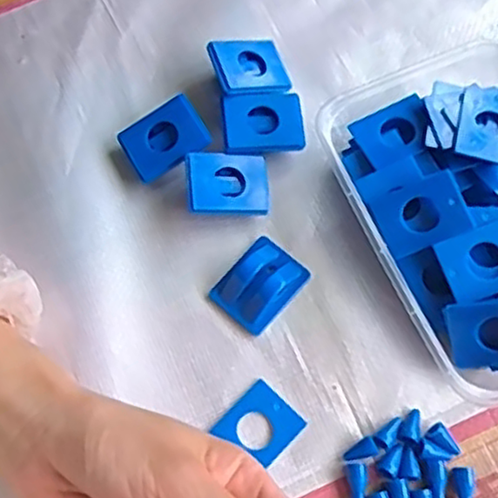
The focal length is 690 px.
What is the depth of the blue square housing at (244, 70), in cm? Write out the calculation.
Endpoints: (208, 43), (290, 88)
Real size ~ 5.2 cm
Apparent size = sqrt((290 - 208)**2 + (88 - 43)**2) = 94 px
Distance = focal length * real size / apparent size = 690 * 5.2 / 94 = 38.2 cm
